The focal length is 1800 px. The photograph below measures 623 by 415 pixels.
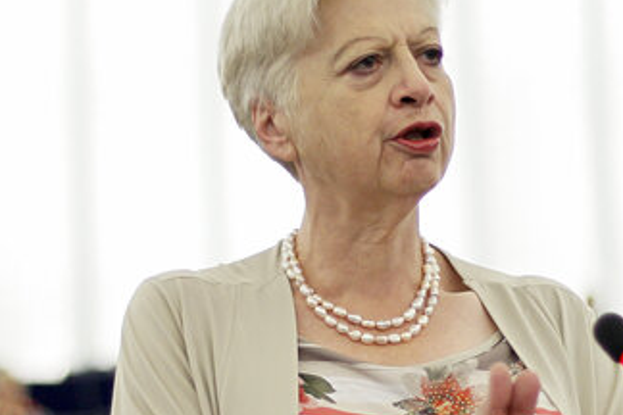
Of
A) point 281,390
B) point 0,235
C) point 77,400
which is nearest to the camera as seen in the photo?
point 281,390

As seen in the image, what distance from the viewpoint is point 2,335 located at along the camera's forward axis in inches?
702

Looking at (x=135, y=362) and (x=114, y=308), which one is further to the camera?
(x=114, y=308)

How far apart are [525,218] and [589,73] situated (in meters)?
1.70

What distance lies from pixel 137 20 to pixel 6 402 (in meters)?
6.77

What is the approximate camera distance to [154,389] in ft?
5.79

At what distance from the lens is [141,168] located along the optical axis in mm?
18177

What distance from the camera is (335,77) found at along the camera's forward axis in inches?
71.8

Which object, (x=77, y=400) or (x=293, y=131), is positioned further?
(x=77, y=400)

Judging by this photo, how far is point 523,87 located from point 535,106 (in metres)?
0.24

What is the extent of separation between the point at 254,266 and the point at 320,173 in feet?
0.45

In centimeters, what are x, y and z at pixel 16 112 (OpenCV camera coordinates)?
(-296, -95, 1813)

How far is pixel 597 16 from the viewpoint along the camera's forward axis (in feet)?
62.2

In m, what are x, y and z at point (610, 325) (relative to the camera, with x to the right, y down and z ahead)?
(0.28, 0.11, 1.68)

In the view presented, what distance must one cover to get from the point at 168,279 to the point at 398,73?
32 cm

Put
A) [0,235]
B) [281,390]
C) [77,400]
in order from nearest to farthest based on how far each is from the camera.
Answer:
1. [281,390]
2. [77,400]
3. [0,235]

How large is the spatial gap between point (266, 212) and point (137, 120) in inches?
63.0

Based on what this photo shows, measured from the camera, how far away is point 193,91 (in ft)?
60.0

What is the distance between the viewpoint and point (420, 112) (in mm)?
1796

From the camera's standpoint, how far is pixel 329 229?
1.89 meters

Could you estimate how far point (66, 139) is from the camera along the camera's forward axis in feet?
59.3

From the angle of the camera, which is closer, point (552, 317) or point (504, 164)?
point (552, 317)

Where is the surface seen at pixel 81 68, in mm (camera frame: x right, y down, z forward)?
(-2310, -1400, 18209)
